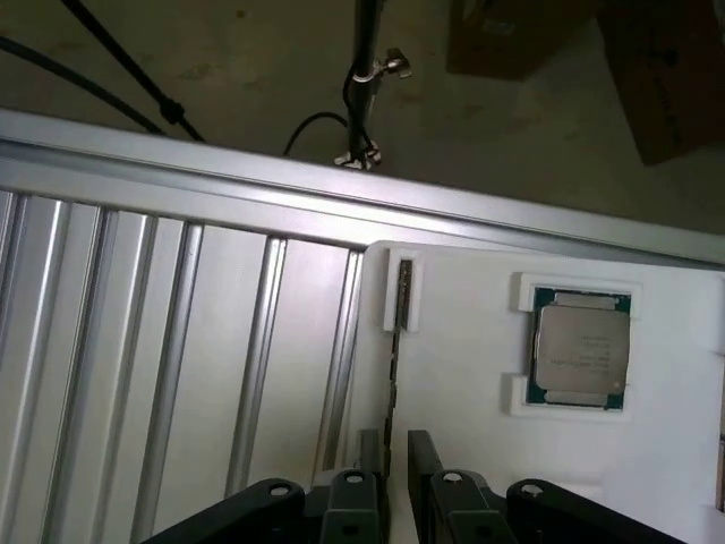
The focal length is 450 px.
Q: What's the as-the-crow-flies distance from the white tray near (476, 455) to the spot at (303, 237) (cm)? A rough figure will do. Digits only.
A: 13
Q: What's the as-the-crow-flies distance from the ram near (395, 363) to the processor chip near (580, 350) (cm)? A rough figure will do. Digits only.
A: 8
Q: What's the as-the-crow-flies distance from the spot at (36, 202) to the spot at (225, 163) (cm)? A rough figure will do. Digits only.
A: 9
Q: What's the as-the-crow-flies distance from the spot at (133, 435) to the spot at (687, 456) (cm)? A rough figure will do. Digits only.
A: 26
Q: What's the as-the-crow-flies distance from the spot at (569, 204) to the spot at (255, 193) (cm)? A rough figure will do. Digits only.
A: 105
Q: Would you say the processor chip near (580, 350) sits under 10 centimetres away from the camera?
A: No
